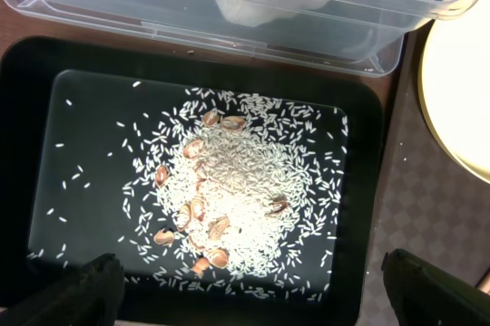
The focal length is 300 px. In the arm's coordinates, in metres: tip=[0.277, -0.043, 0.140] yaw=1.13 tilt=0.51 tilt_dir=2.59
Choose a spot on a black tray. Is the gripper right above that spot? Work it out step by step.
Black tray: at (5, 279)
Where the gripper would land: (237, 214)
Offset right in the picture ≈ -0.170 m
Offset up in the picture ≈ -0.047 m
Picture right, in the arm's axes = (cos(yaw), sin(yaw)) = (cos(1.13), sin(1.13)) = (0.427, 0.904)
Picture up, in the arm's axes = (-sin(yaw), cos(yaw)) = (-0.904, 0.427)
Move = offset right × picture right + offset up × picture up = -0.170 × (0.427, 0.904) + (-0.047) × (-0.904, 0.427) = (-0.030, -0.174) m
Goal = tip + move = (0.277, -0.043) + (-0.030, -0.174) = (0.247, -0.217) m
Distance to move = √((-0.030)² + (-0.174)²) = 0.177 m
Lined up (within 0.02 m)? 0.177 ≥ 0.02, so no
